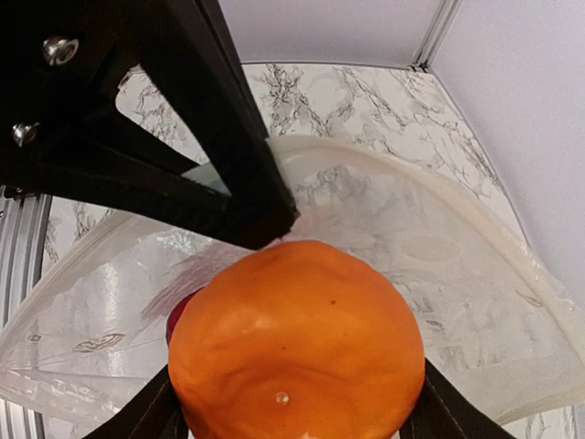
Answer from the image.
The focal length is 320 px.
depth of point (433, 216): 15 in
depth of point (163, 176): 3 in
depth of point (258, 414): 3 in
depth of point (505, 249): 15 in
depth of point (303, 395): 3 in
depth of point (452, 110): 21 in
